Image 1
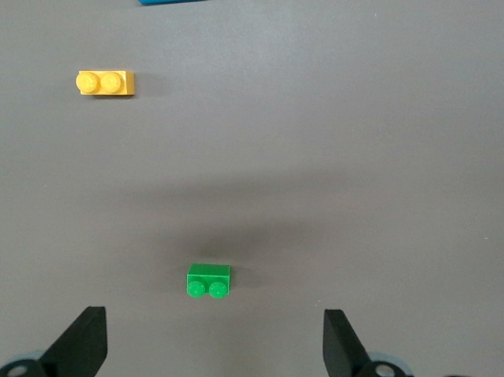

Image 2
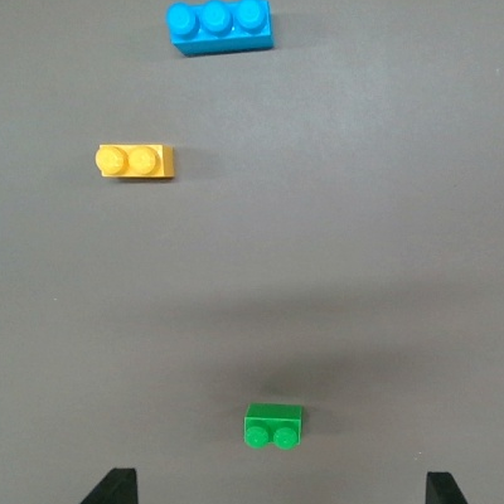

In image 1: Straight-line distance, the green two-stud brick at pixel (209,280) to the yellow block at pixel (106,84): 30.7 centimetres.
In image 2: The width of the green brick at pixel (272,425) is 6.3 centimetres.
